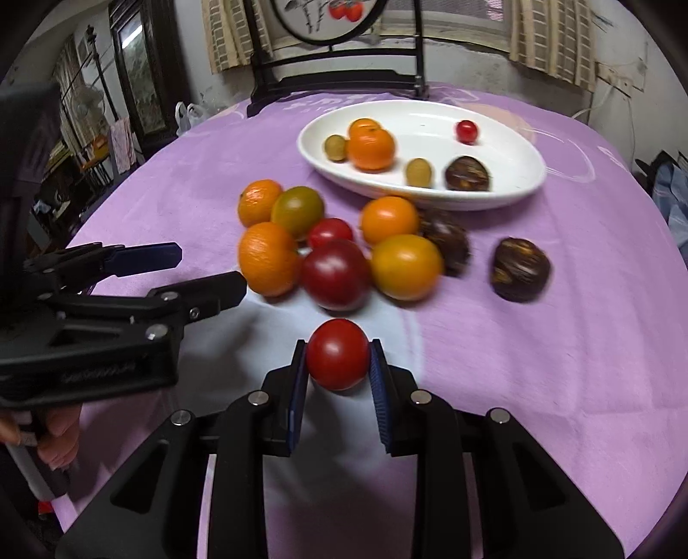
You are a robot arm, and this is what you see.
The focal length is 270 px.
Does the yellow tomato at (406, 266) measure narrower than 0.07 metres?
Answer:
Yep
To reach the dark red tomato at (336, 275), which way would the white oval plate at (495, 195) need to slide across the image, right or left?
Answer:
left
Is the dark red tomato at (336, 275) more than 0.06 metres wide?
Answer:
Nope
in the photo, does the small red tomato at (338, 360) have to go down or up to get to the white oval plate at (495, 195)?
Answer:
up
To get to the white oval plate at (495, 195) in this view, which way must the small red tomato at (338, 360) slide, left or right?
Answer:
right
